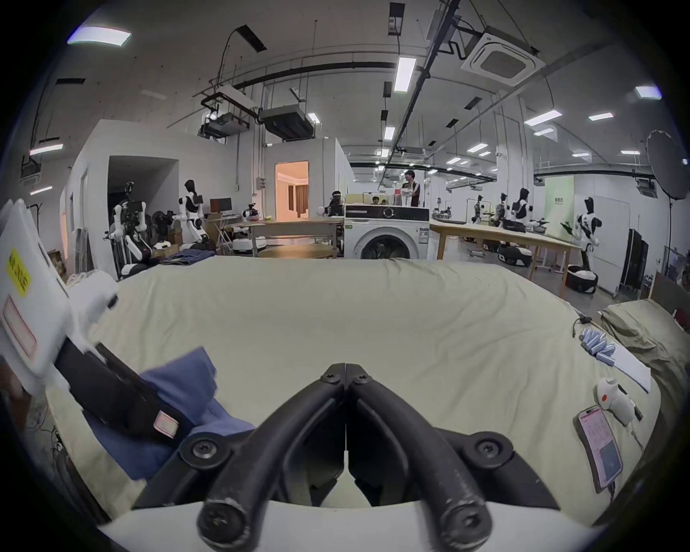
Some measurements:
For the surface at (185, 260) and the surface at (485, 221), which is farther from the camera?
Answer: The surface at (485, 221).
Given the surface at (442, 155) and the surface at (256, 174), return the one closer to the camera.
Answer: The surface at (256, 174).
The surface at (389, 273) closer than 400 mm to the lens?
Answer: Nope.
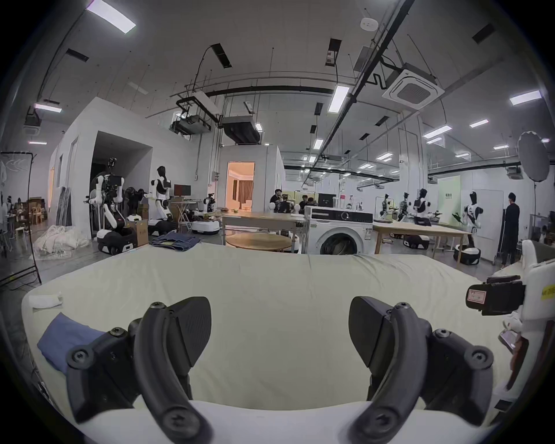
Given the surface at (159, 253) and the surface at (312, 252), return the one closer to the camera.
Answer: The surface at (159, 253).
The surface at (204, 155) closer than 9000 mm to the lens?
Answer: Yep.
